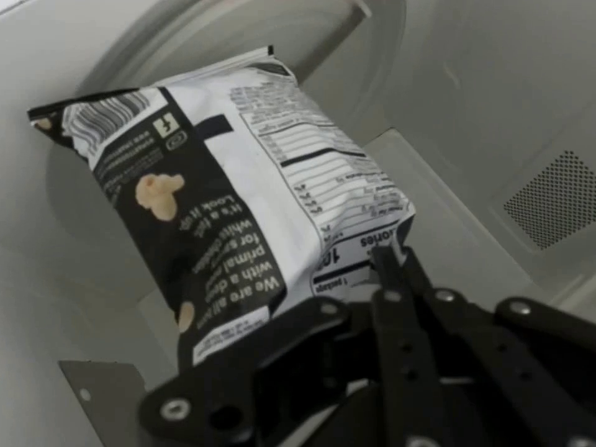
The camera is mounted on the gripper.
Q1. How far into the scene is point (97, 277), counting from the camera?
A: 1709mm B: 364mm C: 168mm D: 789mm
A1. B: 364mm

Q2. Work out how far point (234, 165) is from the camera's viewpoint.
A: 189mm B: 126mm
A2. A: 189mm

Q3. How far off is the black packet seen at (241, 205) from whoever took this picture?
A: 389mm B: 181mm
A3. B: 181mm

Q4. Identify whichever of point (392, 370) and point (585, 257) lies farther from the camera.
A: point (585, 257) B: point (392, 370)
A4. A: point (585, 257)

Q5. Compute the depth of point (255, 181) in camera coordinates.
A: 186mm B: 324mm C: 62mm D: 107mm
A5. A: 186mm

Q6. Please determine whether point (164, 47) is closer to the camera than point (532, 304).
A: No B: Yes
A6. A: No

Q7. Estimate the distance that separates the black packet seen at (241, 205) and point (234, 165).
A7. 19mm

